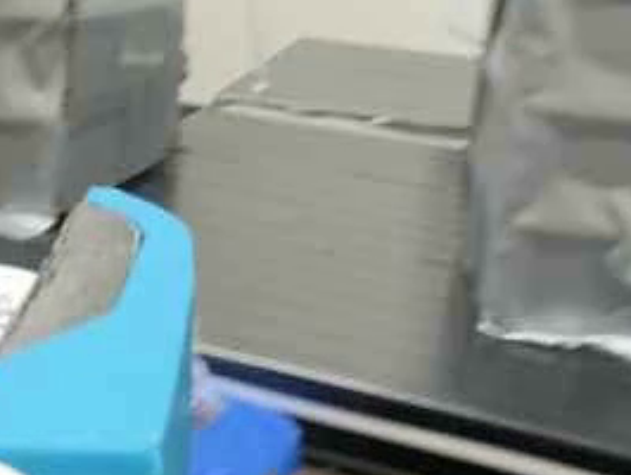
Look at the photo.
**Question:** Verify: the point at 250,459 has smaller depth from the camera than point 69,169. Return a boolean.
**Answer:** true

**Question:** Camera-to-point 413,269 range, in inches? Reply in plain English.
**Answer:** Point 413,269 sits about 14.5 in away.

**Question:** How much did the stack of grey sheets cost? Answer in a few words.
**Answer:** Can't tell from the photo.

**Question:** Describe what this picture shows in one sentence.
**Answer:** A tall stack of flat grey sheets stands on a dark surface between two silver packages, with a bright blue object with a grey pad in the foreground.

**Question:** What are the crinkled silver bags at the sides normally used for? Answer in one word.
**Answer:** Packaging

